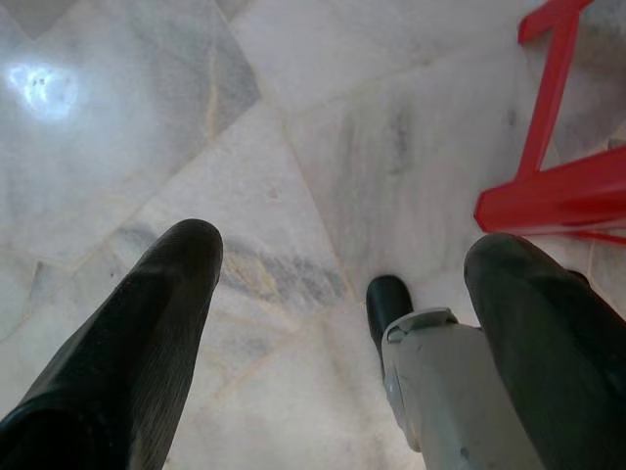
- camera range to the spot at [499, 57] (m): 0.599
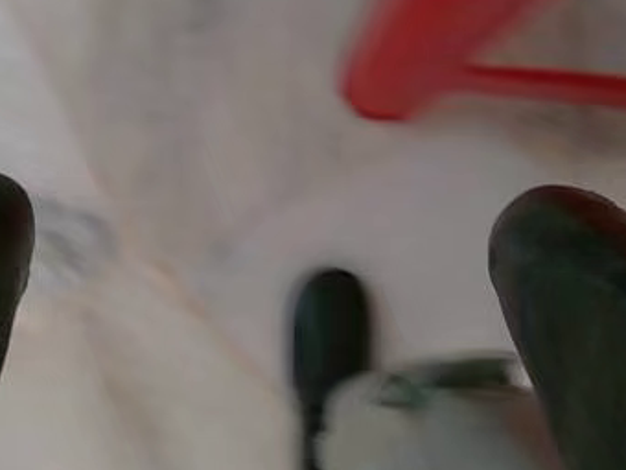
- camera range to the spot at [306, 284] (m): 0.630
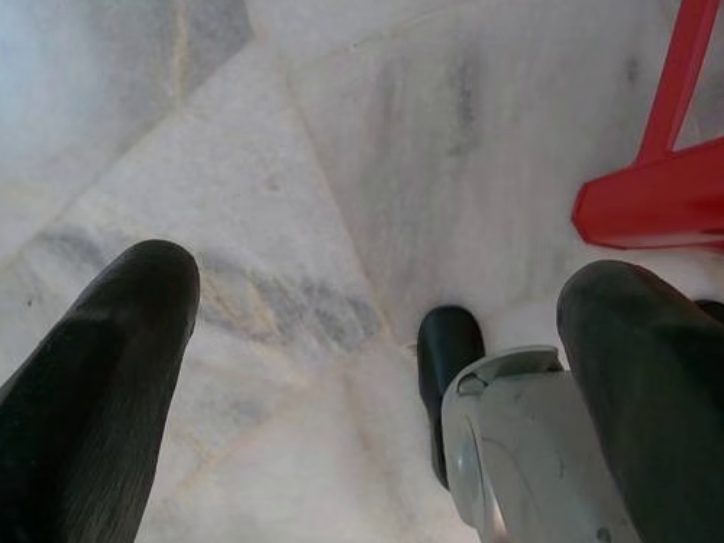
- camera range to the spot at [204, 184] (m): 0.616
